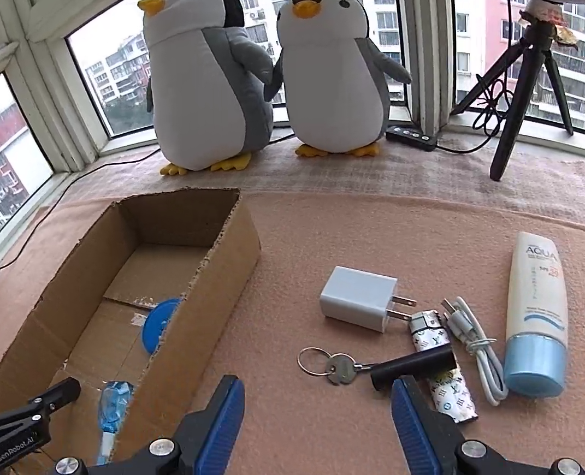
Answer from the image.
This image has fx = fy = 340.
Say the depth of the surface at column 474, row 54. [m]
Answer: I'd say 0.355 m.
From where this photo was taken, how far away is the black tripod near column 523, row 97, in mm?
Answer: About 274 mm.
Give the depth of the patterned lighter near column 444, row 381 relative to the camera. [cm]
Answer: Around 17.2 cm.
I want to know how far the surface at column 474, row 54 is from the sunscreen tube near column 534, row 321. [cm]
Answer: Close to 36.7 cm.
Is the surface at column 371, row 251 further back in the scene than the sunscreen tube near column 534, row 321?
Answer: Yes.
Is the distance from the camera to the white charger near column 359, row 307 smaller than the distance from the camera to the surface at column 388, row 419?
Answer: No.
